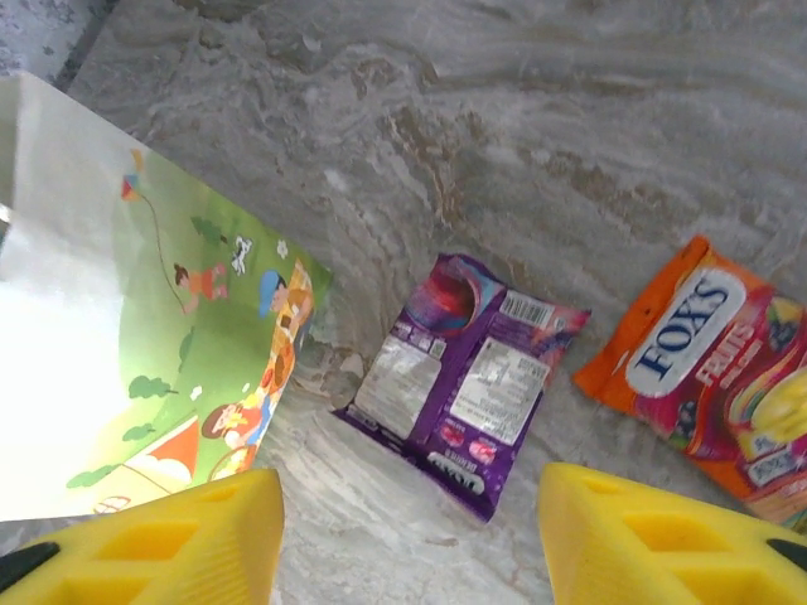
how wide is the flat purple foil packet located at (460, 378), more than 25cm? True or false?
false
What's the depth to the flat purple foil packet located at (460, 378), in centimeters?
34.5cm
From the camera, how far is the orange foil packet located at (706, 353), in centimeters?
30.4cm
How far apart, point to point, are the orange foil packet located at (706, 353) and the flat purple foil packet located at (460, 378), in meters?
0.156m
